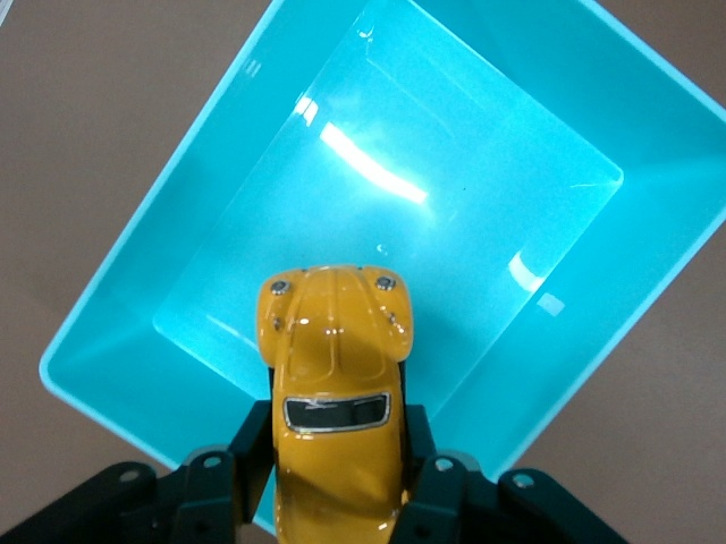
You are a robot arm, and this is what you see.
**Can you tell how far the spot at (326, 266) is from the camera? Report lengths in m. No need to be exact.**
0.15

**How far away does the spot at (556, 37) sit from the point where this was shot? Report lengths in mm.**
236

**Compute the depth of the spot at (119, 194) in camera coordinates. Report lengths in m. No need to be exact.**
0.32

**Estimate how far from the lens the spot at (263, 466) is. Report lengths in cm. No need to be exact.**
14

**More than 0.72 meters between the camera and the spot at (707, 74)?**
no

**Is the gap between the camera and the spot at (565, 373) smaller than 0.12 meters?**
no

